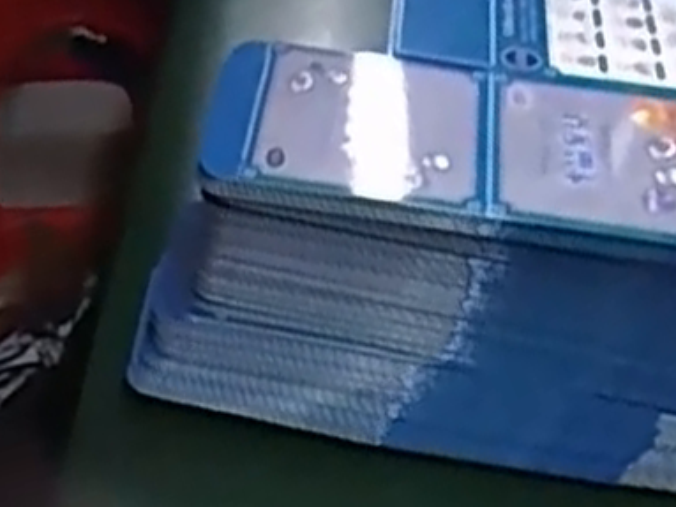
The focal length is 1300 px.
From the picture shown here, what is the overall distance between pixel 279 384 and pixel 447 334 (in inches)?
2.61

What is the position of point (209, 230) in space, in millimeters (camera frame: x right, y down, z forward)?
(-45, -8, 456)

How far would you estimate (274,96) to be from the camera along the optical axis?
1.490 ft

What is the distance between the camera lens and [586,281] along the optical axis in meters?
0.440

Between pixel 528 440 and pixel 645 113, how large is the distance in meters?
0.124

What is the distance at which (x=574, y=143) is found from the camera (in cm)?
44.5

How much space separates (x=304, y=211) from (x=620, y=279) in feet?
0.343

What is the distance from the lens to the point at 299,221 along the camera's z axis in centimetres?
44.2

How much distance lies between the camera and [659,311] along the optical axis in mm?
446

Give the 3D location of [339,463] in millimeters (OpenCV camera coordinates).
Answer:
(0, 78, 494)

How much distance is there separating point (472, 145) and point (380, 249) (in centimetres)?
4.8

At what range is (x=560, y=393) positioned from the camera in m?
0.473

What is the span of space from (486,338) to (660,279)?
0.063 metres

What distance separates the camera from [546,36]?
493 millimetres

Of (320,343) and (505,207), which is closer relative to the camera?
(505,207)

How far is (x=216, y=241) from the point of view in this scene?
17.94 inches

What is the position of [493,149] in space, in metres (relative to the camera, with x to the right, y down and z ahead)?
(0.052, -0.035, 0.446)

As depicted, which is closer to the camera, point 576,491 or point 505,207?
point 505,207

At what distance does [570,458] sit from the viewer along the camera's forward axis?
489 millimetres

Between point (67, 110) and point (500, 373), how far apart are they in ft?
4.112
